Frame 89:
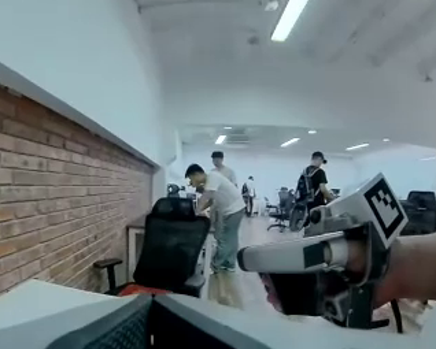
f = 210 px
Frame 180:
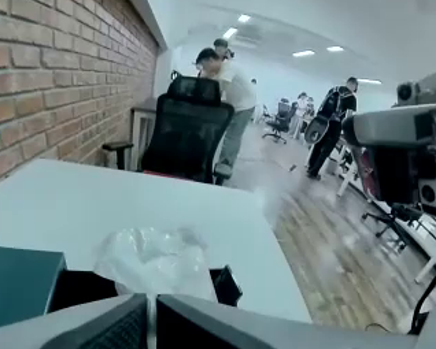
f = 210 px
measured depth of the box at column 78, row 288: 0.5 ft
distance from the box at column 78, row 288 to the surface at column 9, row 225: 0.7 ft
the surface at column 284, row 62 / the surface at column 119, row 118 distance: 15.8 ft
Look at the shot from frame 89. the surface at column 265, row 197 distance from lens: 18.4 ft
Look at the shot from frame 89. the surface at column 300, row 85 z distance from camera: 11.3 ft
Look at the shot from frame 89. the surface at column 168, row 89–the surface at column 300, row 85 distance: 7.1 ft
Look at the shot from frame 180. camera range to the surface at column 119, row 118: 4.1 ft
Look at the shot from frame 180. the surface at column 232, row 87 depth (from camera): 7.8 ft
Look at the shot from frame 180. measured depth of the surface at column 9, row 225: 0.7 ft
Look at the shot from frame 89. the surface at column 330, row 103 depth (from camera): 11.5 ft
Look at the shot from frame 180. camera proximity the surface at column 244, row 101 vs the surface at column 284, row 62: the surface at column 244, row 101
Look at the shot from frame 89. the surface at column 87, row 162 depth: 3.3 ft
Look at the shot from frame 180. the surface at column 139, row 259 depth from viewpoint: 0.4 ft
